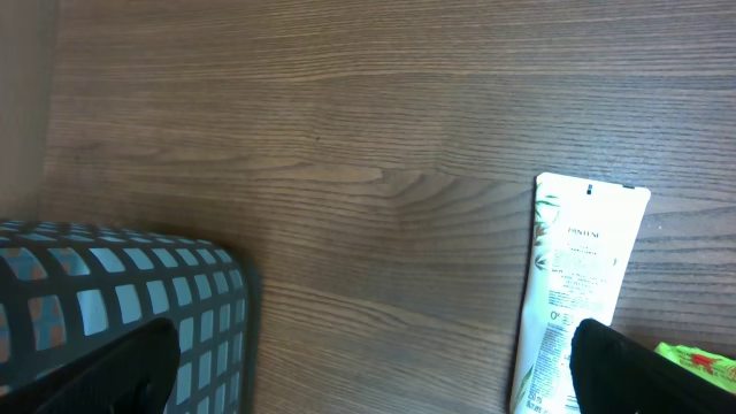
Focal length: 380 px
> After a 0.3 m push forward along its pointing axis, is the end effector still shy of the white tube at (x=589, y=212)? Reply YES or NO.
NO
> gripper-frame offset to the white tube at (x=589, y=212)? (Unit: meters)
right by 0.165 m / down by 0.053 m / forward by 0.179 m
